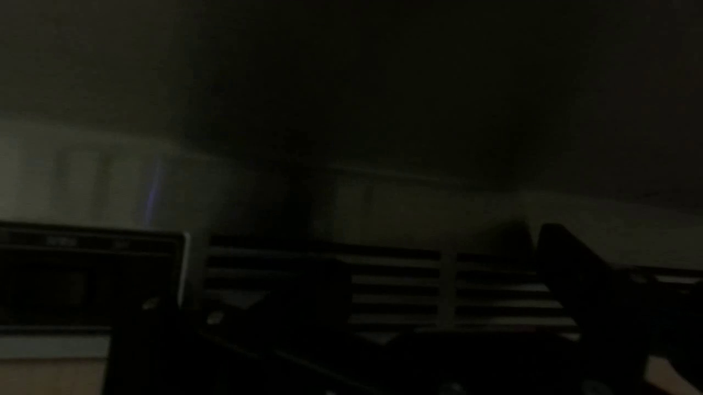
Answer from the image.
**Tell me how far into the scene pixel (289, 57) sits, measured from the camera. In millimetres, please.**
84 mm

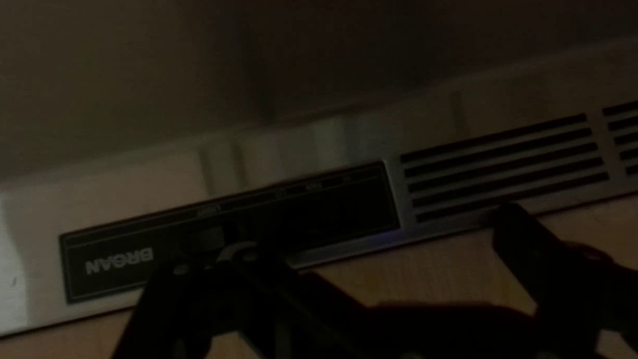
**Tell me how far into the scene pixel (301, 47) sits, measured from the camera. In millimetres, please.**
136 mm

